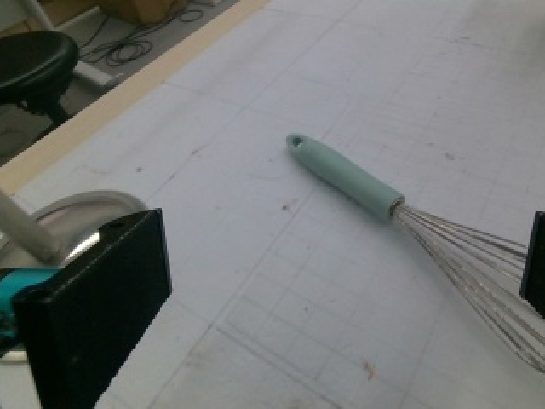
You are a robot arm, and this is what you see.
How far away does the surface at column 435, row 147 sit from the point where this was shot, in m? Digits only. 0.312
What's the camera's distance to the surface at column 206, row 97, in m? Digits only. 0.421
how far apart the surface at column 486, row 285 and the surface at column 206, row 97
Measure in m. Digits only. 0.334
